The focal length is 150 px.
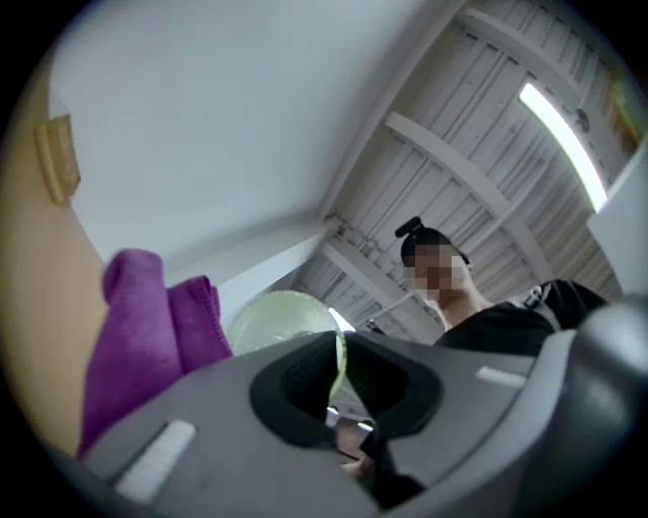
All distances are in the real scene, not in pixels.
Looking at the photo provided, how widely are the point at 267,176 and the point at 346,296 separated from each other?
1.98m

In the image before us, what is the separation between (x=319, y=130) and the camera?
2.523ft

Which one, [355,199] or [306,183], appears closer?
[306,183]

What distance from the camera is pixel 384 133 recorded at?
107.0cm

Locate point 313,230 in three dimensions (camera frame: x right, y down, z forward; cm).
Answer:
(-16.4, -26.1, 147.8)

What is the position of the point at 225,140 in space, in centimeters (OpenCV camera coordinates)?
(-43.2, -48.2, 46.1)

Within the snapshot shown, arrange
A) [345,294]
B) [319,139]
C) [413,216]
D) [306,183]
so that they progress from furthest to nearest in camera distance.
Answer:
[345,294], [413,216], [306,183], [319,139]

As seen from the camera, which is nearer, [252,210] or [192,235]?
[192,235]

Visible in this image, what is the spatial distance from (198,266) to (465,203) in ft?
6.90

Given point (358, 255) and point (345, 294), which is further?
point (345, 294)

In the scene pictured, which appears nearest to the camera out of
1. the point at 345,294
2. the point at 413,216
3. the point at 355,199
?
the point at 413,216

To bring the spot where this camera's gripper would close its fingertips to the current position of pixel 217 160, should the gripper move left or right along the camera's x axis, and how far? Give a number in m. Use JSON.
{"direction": "left", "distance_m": 0.495}

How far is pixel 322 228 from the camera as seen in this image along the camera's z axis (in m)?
1.57

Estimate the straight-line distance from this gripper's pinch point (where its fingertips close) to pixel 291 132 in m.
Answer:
0.92

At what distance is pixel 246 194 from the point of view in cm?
77.2

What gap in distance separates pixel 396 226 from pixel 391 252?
1.026 feet

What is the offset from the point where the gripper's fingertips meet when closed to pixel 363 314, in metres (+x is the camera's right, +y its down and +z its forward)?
(0.523, 0.850, 2.159)

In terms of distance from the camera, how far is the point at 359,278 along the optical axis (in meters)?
1.71

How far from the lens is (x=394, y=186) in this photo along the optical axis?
4.391 feet

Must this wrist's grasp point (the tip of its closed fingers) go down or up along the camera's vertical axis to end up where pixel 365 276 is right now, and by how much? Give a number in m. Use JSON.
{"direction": "down", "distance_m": 0.171}

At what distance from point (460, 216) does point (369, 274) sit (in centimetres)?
110.9

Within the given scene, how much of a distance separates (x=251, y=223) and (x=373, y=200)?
1.18 m

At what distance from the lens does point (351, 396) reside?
2.59 m

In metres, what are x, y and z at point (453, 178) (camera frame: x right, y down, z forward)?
(1.076, -0.685, 1.030)

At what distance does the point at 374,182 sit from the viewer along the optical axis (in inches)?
55.97

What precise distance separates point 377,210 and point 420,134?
0.83 metres

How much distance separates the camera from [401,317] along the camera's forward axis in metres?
1.67
